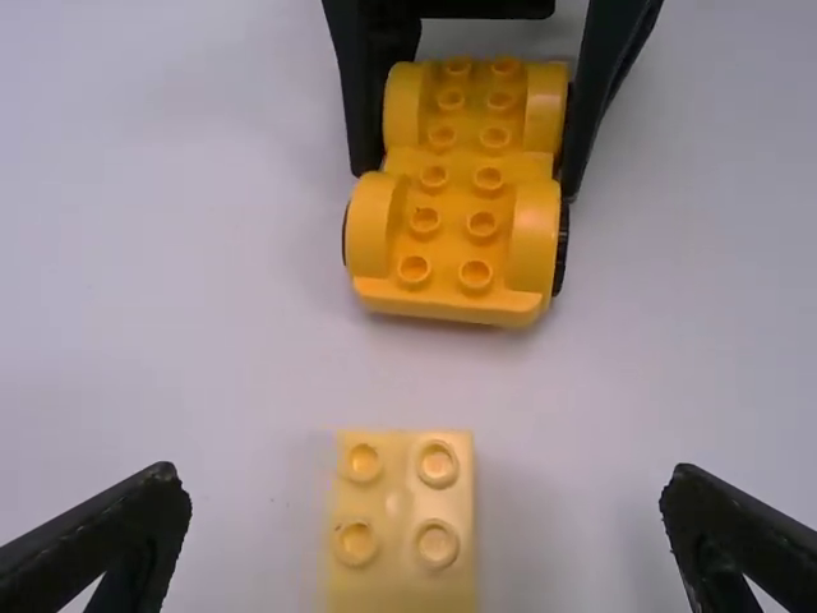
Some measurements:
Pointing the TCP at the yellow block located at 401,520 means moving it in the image down.
